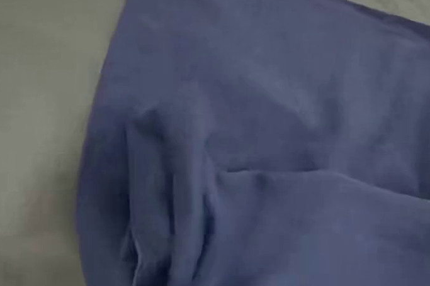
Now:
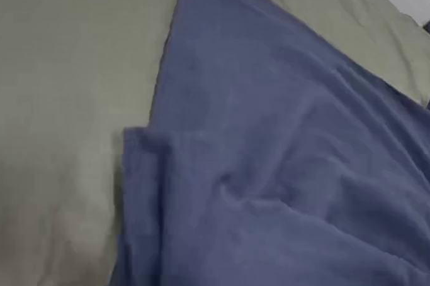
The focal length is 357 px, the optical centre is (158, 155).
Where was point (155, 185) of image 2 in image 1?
moved
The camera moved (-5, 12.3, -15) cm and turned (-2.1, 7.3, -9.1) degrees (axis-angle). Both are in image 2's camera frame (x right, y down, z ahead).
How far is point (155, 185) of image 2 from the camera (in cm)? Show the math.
In image 1: it moved, so can't triangulate
Depth ≈ 17.0 cm
